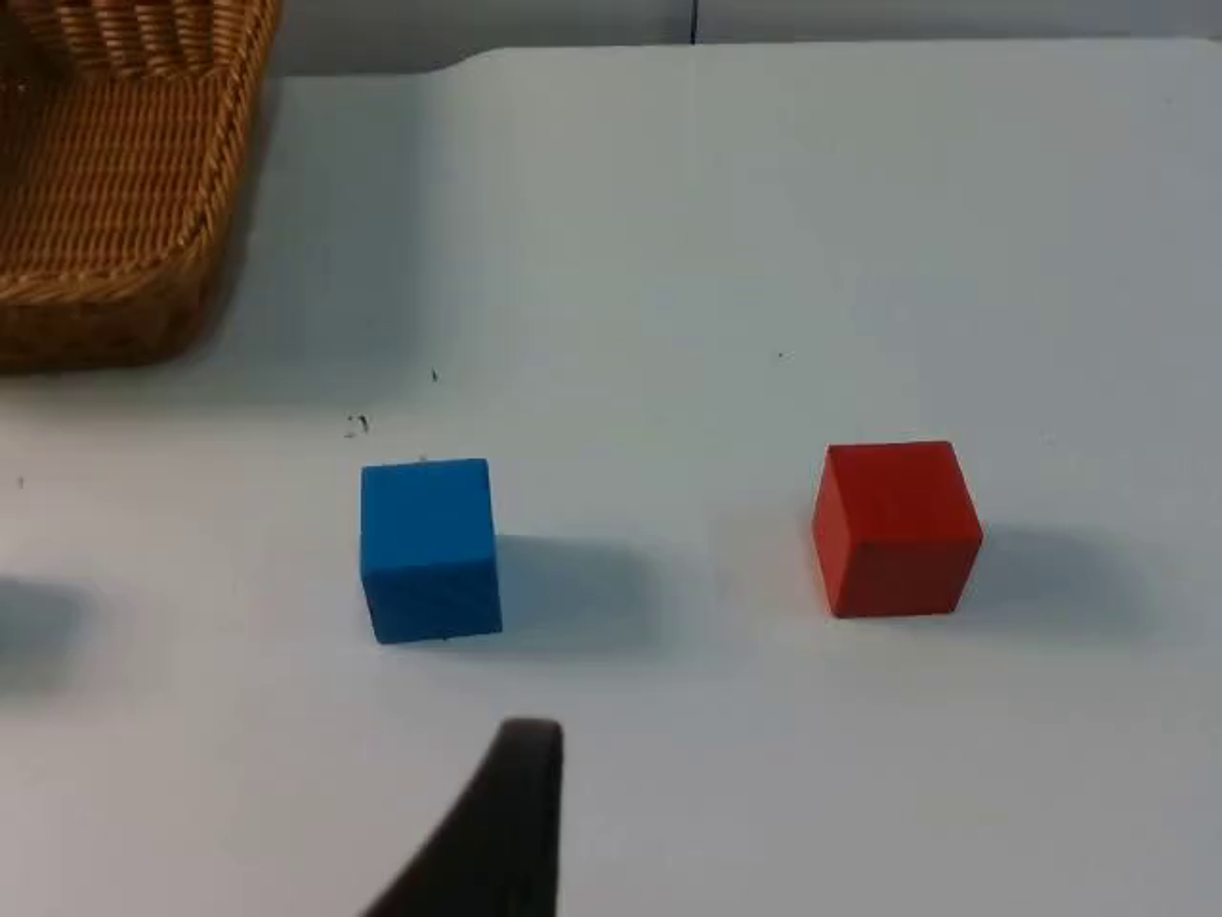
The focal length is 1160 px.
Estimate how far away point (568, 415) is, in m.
0.543
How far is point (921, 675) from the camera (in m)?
0.453
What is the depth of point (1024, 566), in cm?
48.7
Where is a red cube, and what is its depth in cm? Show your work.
Position in the image: (896, 528)
Edges: (894, 444), (900, 616)
Span in the image = √((900 - 894)² + (616 - 444)²) = 172 px
True span ≈ 6.9 cm
Distance = focal length × true span / span in the image = 1160 × 6.9 / 172 = 46.5 cm
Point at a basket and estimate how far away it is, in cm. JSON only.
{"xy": [117, 211], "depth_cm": 62.8}
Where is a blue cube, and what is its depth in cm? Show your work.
Position in the image: (428, 547)
Edges: (419, 463), (435, 638)
Span in the image = √((435 - 419)² + (638 - 463)²) = 176 px
True span ≈ 6.9 cm
Distance = focal length × true span / span in the image = 1160 × 6.9 / 176 = 45.5 cm
